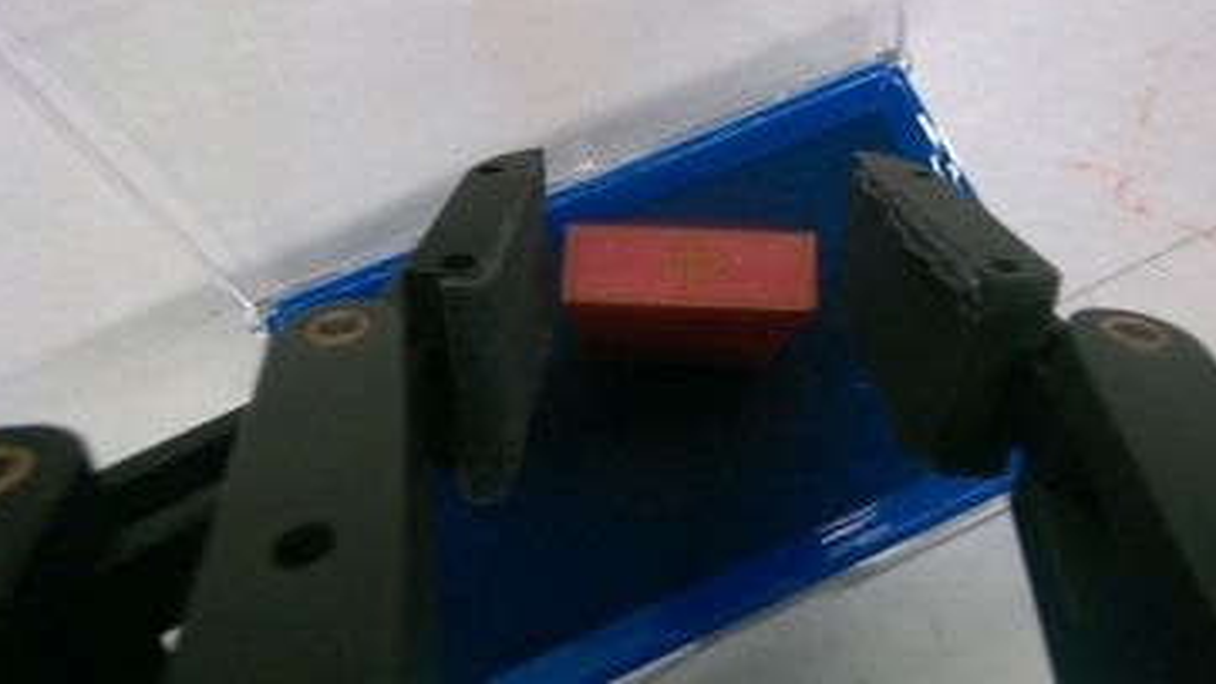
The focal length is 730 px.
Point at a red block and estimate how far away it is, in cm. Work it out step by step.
Pixel: (678, 294)
Endpoints: (564, 294), (816, 294)
Size in pixels = 816 − 564 = 252 px
True size ≈ 3.2 cm
Depth = focal length × true size ÷ size in pixels = 730 × 3.2 ÷ 252 = 9.3 cm
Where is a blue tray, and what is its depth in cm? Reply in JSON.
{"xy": [719, 483], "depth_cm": 12.7}
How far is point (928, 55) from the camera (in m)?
0.17
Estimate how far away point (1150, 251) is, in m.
0.15
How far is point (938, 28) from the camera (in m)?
0.17
